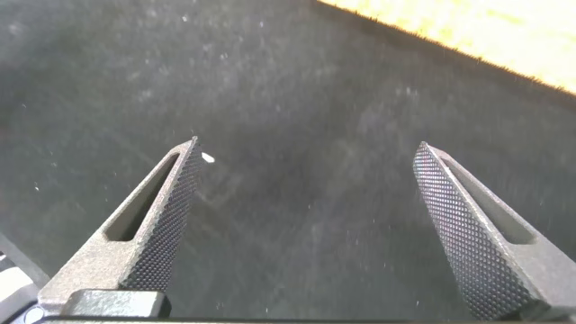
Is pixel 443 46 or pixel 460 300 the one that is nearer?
pixel 460 300

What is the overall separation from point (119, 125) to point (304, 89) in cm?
23.6

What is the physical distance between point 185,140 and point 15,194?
0.21 meters

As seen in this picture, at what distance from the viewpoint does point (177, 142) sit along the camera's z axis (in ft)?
1.14

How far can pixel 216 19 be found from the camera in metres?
0.42

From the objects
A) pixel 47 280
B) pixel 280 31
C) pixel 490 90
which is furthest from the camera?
pixel 280 31

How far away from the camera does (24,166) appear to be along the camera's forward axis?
0.35 metres

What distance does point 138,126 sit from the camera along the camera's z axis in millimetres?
361

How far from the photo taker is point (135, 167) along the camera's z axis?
0.34 metres

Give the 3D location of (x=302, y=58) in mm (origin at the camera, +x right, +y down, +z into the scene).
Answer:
(22, -139, 380)

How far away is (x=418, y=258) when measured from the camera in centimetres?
26.6

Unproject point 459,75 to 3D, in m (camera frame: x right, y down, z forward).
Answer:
(0.204, -0.106, 0.342)

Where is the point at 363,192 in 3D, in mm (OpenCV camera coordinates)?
(78, 27, 298)

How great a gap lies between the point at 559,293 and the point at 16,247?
44.2 cm

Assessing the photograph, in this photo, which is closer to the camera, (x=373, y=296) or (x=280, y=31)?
(x=373, y=296)

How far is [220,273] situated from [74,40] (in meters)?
0.42

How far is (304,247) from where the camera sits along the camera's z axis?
0.28m

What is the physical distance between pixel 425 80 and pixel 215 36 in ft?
0.93

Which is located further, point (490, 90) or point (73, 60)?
point (73, 60)

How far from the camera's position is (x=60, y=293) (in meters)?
0.07

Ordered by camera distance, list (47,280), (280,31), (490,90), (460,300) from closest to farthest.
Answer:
(460,300)
(47,280)
(490,90)
(280,31)

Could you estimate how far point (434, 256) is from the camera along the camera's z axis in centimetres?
26.5

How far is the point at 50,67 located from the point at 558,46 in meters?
0.62
